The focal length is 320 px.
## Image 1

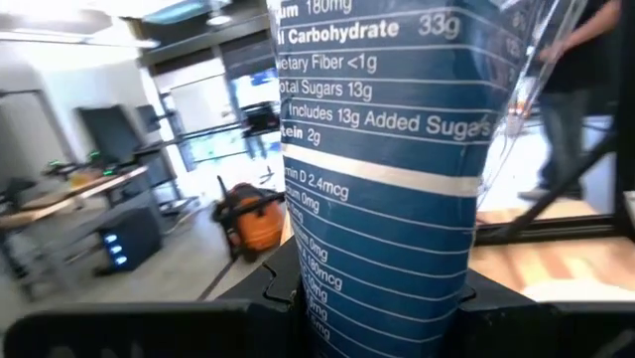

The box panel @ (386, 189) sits 0.06 m from the camera.
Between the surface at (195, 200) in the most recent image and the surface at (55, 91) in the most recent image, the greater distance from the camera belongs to the surface at (195, 200) in the most recent image.
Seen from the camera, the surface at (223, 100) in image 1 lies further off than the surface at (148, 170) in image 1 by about 0.95 m.
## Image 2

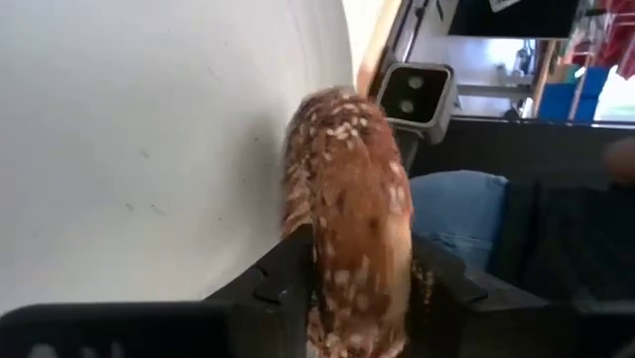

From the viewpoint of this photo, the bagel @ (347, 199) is 0.08 m away.
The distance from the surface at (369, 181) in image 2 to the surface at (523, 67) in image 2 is 3.39 m.
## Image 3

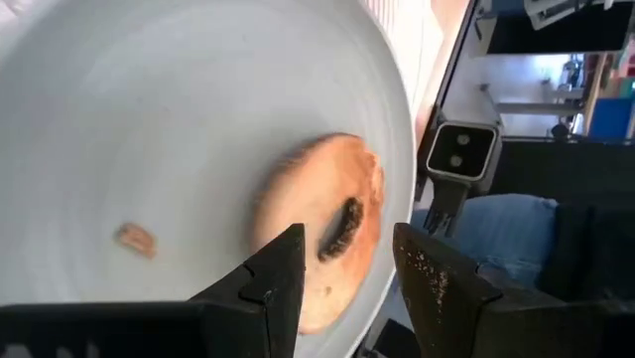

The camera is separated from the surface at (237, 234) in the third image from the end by 3.02 m.
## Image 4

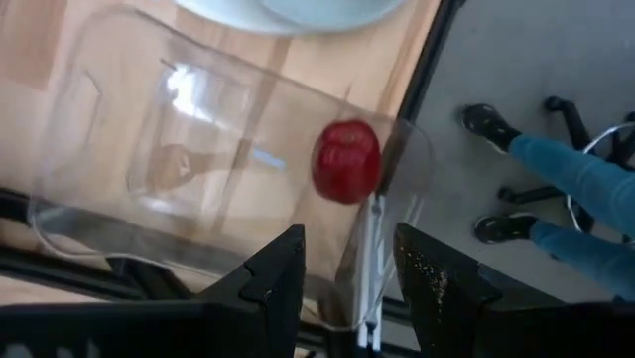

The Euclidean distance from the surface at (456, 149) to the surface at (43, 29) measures 1.23 m.
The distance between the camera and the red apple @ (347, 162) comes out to 0.27 m.
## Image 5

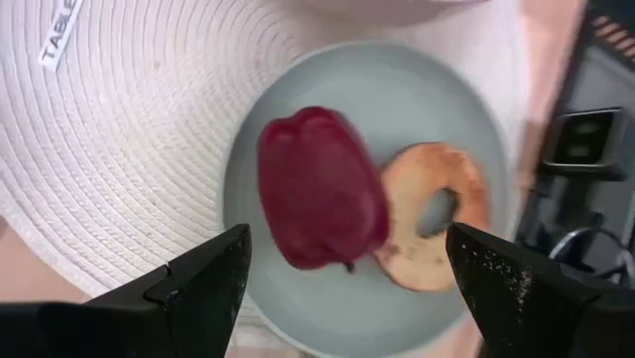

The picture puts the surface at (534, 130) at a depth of 0.27 m.
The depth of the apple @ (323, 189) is 0.16 m.
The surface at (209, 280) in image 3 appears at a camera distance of 0.14 m.
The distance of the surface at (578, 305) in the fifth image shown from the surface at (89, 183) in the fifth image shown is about 0.21 m.
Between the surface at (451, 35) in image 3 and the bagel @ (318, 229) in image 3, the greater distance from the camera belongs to the surface at (451, 35) in image 3.
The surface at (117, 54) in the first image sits 4.67 m from the camera.
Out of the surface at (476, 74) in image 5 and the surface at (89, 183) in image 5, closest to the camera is the surface at (89, 183) in image 5.
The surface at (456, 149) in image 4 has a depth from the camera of 1.25 m.
